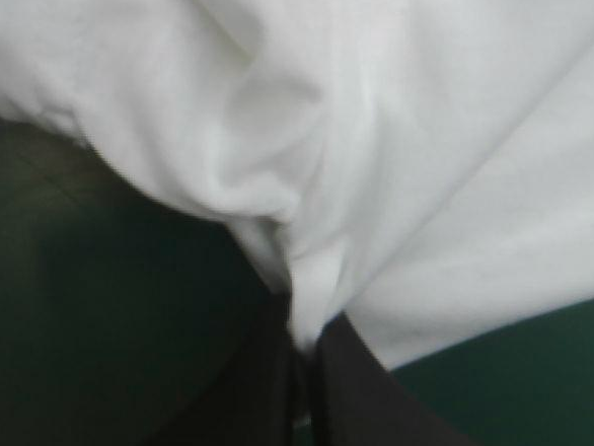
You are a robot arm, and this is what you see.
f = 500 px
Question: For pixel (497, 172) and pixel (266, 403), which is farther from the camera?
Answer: Pixel (497, 172).

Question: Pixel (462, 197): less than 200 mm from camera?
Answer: Yes.

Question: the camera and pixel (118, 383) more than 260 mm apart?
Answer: No.

